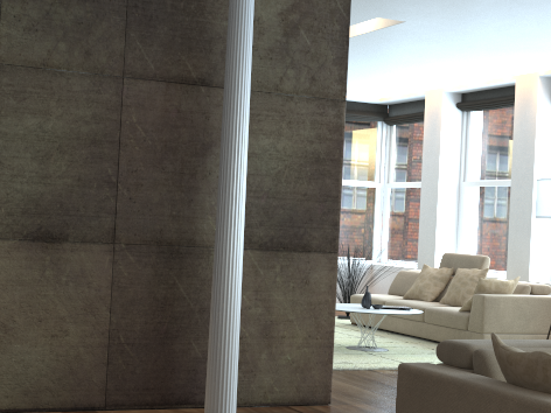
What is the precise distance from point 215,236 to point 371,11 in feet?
10.8

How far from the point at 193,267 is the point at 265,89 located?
4.04ft

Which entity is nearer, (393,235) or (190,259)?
(190,259)

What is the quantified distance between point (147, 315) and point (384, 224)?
9271 millimetres

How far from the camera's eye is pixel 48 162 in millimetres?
5997

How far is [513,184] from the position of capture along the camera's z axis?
1215 centimetres

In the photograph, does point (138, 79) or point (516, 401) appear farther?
point (138, 79)

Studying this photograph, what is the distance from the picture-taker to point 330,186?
6.82 m

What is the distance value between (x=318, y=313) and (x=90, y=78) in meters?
2.12

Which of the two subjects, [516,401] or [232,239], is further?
[232,239]

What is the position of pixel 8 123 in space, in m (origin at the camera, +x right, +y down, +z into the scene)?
(-1.54, -0.48, 5.89)

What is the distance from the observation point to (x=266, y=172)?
6.61 m

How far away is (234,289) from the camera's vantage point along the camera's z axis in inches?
243

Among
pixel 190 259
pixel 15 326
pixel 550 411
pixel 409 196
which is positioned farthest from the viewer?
pixel 409 196

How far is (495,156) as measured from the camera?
1307cm

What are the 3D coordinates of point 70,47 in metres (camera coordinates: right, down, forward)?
(-1.21, -0.94, 6.05)

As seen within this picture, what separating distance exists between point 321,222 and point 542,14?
309 centimetres

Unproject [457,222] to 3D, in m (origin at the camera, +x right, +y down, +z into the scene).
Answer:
(2.36, 0.20, 13.62)

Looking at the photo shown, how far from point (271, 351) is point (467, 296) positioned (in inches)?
192

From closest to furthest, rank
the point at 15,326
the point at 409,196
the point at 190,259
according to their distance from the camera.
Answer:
the point at 15,326
the point at 190,259
the point at 409,196

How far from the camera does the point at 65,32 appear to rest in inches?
238

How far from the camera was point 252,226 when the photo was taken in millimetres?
6575

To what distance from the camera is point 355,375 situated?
8.31 meters
